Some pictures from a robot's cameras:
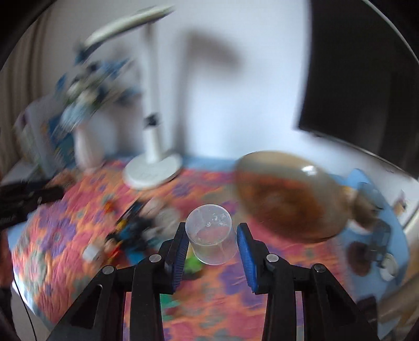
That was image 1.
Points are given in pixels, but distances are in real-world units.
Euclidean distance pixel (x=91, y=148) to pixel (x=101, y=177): 95 millimeters
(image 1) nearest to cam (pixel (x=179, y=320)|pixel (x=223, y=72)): Pixel (x=179, y=320)
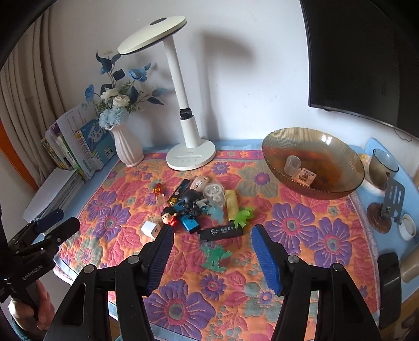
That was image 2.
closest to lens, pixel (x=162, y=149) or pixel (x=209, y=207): Pixel (x=209, y=207)
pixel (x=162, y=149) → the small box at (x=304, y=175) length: 476 millimeters
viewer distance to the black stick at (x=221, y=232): 280 millimeters
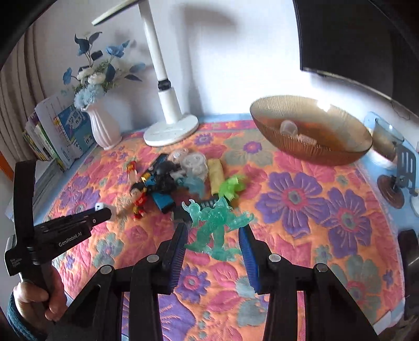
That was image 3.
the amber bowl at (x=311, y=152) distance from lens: 195 millimeters
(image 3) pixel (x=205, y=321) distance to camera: 120 millimeters
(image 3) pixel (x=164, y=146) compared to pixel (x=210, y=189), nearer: Pixel (x=210, y=189)
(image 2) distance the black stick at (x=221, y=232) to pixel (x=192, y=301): 131 millimeters
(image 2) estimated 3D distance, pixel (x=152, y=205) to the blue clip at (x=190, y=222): 123 millimeters
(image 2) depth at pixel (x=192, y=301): 201 millimeters
